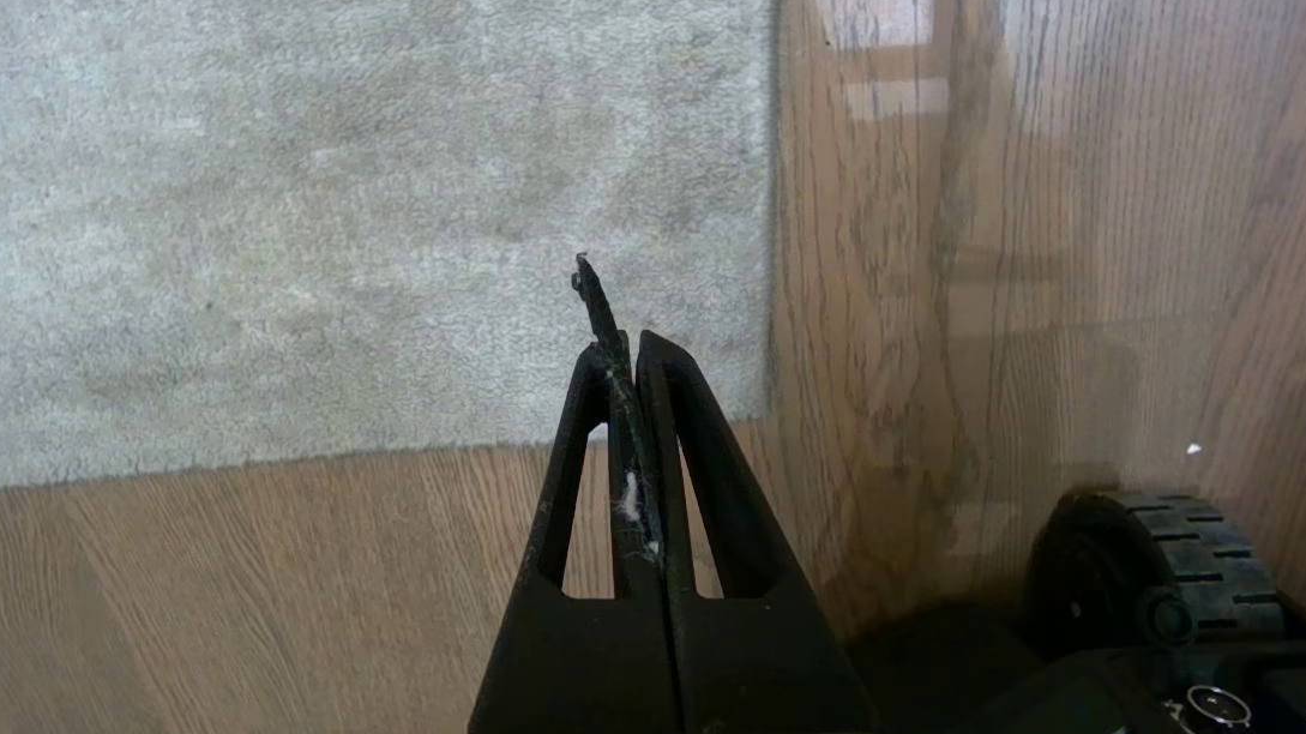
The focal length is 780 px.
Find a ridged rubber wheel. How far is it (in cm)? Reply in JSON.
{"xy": [1144, 578], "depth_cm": 43.3}
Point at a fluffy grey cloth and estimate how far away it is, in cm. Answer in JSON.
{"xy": [211, 188], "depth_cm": 44.5}
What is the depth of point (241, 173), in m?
0.440
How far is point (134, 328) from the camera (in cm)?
48.1
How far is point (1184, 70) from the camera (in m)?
0.418
